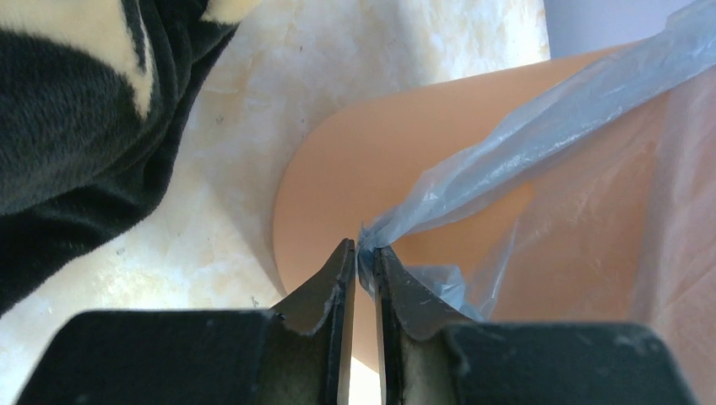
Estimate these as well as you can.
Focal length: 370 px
Question: how far sideways is the trash bag located at <607, 143> from the tool tip
Say it as you would aloud.
Answer: Right nine centimetres.

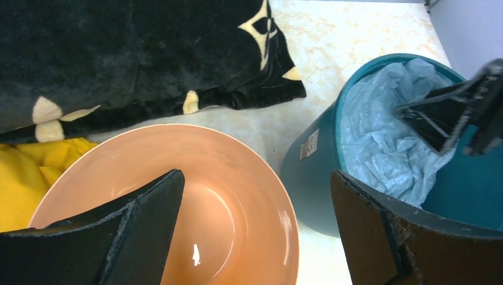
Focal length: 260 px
Question: how far sideways is the teal bucket located at <465, 197> from the tool tip
Say it as you would aloud.
Answer: Right twenty-eight centimetres.

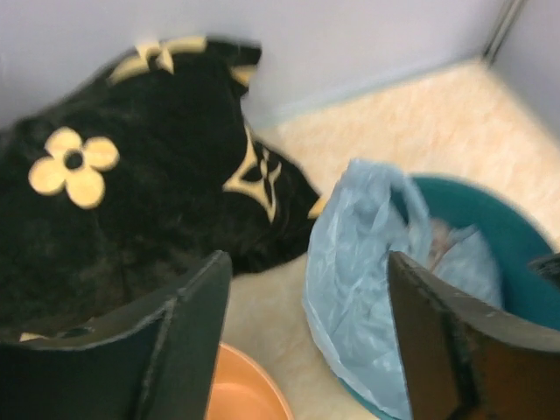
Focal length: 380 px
Question: how far sideways is the trash bag located at <365, 227> from the tool tip
Say it as you would aloud.
Answer: Right six centimetres.

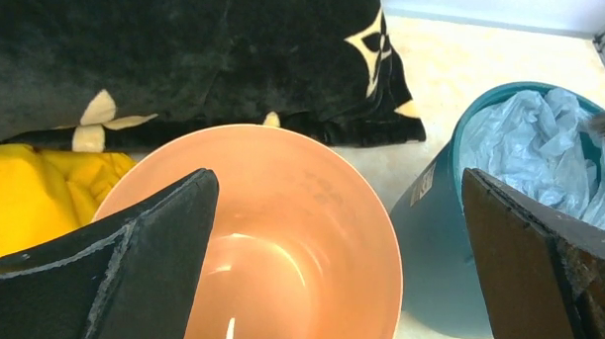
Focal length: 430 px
Question: how far sideways is the trash bag located at <524, 136> from the tool tip
Say it as you would aloud.
Answer: Right nineteen centimetres.

